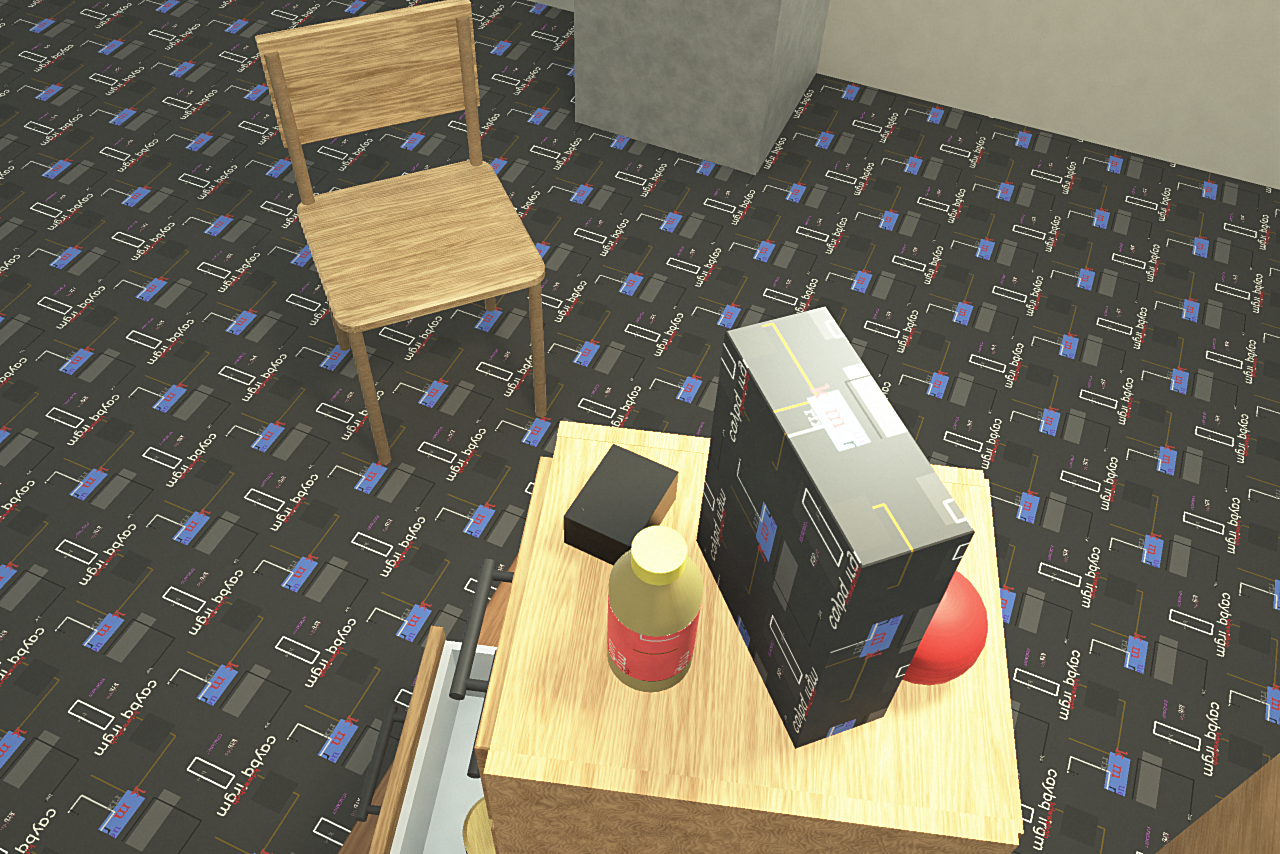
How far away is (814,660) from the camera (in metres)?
0.579

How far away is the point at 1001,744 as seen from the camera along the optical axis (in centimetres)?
65.5

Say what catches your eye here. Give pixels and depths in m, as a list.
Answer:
- bottle [653,611]: 0.601 m

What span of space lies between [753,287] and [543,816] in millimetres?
2348

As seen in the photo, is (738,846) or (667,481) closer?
(738,846)

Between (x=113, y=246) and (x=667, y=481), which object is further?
(x=113, y=246)

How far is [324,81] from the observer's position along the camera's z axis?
2.176 m

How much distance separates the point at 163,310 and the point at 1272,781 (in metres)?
2.571

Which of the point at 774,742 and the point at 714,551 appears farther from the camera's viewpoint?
the point at 714,551

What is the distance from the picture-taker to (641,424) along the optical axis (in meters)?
2.603

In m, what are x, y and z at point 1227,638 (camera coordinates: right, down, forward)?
(1.234, 0.444, 2.297)

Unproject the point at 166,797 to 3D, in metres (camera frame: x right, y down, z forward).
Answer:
(-0.869, 0.680, 2.007)

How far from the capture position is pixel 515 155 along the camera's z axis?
3230 millimetres

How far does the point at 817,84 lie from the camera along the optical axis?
3516mm

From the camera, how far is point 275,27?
11.839 feet

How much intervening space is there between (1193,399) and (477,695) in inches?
88.72

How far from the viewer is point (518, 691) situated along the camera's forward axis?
2.184ft

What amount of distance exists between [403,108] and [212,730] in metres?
1.305
